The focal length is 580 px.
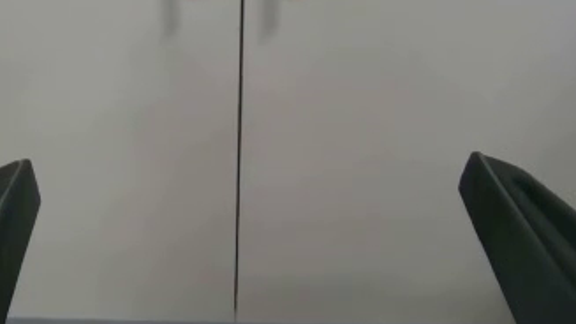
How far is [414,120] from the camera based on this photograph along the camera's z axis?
21.76 inches

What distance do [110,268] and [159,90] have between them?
10.11 inches

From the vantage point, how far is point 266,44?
484 millimetres

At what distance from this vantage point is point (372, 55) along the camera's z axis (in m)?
0.503

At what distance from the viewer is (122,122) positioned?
0.515 meters

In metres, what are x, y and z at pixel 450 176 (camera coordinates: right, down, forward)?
(0.160, 0.016, 0.605)

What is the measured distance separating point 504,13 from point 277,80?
18.8 cm

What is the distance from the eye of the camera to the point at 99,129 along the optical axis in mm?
517

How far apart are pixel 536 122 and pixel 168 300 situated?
1.477 ft

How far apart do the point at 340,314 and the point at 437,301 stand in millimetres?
121

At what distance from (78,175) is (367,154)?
28.5 centimetres

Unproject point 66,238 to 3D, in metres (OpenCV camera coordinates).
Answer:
(-0.248, 0.084, 0.607)

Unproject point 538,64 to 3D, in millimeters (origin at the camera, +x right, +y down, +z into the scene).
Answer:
(211, -83, 529)

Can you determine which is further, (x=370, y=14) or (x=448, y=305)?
(x=448, y=305)

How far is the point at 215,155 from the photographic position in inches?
21.80

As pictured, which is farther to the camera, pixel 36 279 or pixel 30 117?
pixel 36 279

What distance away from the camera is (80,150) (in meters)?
0.530

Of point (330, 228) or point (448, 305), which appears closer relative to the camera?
point (330, 228)

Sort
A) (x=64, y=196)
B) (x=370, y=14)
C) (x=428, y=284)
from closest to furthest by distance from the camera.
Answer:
(x=370, y=14) < (x=64, y=196) < (x=428, y=284)

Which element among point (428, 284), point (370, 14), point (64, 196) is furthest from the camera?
point (428, 284)

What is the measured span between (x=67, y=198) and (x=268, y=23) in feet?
0.904

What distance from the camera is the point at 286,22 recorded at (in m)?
0.472

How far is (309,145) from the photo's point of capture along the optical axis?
55.7cm
